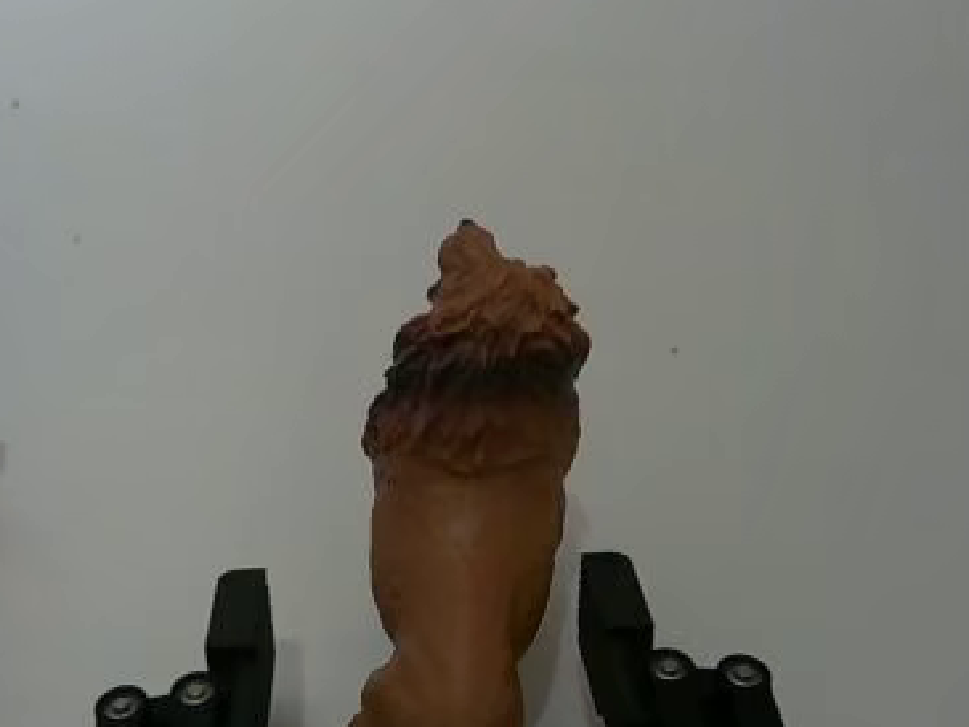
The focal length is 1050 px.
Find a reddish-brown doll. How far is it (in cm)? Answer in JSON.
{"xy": [468, 494], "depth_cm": 17.0}
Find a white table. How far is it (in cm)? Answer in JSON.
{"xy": [933, 173], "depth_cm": 28.0}
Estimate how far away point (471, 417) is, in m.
0.17
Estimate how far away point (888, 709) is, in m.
0.19
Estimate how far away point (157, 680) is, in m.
0.19
